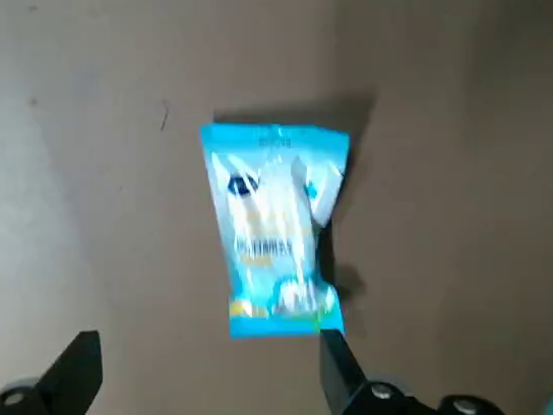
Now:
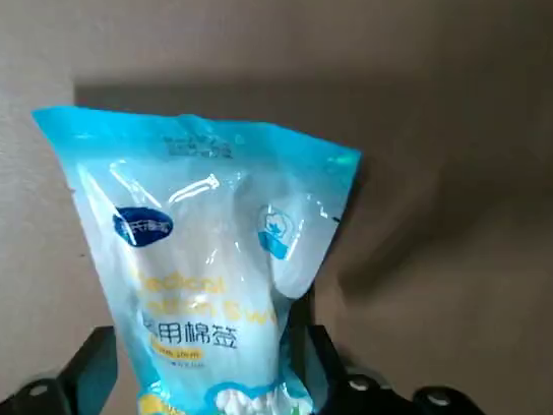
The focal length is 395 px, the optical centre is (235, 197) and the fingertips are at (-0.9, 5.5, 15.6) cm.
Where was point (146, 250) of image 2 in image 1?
[244, 201]
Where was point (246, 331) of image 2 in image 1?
[297, 243]
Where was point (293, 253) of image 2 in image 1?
[320, 196]
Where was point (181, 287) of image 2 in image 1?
[261, 220]
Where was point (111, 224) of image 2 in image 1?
[226, 187]
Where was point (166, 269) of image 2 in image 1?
[253, 210]
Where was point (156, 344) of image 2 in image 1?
[245, 257]
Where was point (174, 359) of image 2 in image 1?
[256, 265]
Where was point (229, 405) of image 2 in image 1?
[287, 293]
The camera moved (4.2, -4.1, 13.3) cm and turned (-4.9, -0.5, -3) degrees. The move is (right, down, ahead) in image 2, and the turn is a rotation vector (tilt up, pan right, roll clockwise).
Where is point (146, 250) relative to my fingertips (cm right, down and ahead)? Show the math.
Same point in image 1: (244, 201)
Lens distortion: small
With the camera's turn undone = (244, 201) rotated by (4.9, 0.5, 3) degrees = (248, 168)
Parallax in x = 248 - 146 = 102 px
Pixels from centre = 248 - 235 = 13 px
Depth = (focal length * move right - pixels from centre * move ahead) / parallax = (395 * 4.2 - 13 * 13.3) / 102 = (1659 - 172.9) / 102 = 1486.1 / 102 = 14.6 cm
Right of the camera = (x - centre x) * depth / focal length = (146 - 235) * 14.6 / 395 = -3.3 cm
Down from the camera = (y - centre y) * depth / focal length = (250 - 197) * 14.6 / 395 = 2.0 cm
Offset = (right, down, depth) - fingertips = (-3.3, 2.0, 14.6) - (-0.9, 5.5, 15.6) = (-2.4, -3.5, -1.0) cm
Is that point where the fingertips would close? no
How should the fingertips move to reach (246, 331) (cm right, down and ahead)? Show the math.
Same point in image 1: (297, 243)
Lens distortion: small
With the camera's turn undone = (297, 243) rotated by (4.9, 0.5, 3) degrees = (299, 212)
Parallax in y = 212 - 331 = -119 px
Pixels from centre = 212 - 197 = 15 px
Depth = (focal length * move down - pixels from centre * move ahead) / parallax = (395 * (-4.1) - 15 * 13.3) / (-119) = (-1619.5 - 199.5) / (-119) = -1819 / (-119) = 15.3 cm
Right of the camera = (x - centre x) * depth / focal length = (246 - 235) * 15.3 / 395 = 0.4 cm
Down from the camera = (y - centre y) * depth / focal length = (331 - 197) * 15.3 / 395 = 5.2 cm
Offset = (right, down, depth) - fingertips = (0.4, 5.2, 15.3) - (-0.9, 5.5, 15.6) = (1.3, -0.3, -0.3) cm
Is that point where the fingertips would close? yes
